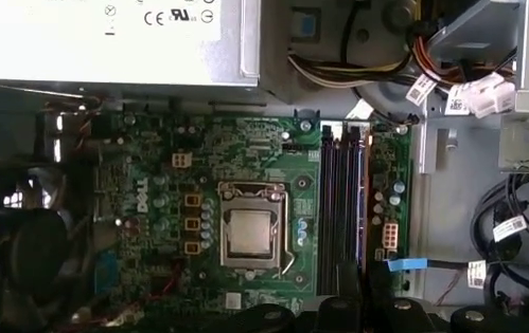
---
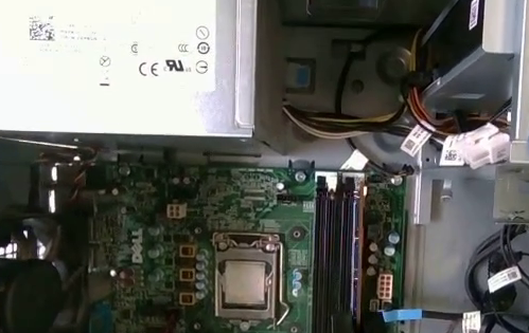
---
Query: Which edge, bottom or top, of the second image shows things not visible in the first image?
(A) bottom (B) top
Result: B
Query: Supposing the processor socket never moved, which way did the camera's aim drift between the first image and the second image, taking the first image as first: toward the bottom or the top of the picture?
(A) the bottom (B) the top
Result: B
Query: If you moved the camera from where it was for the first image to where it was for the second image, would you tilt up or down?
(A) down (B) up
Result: B
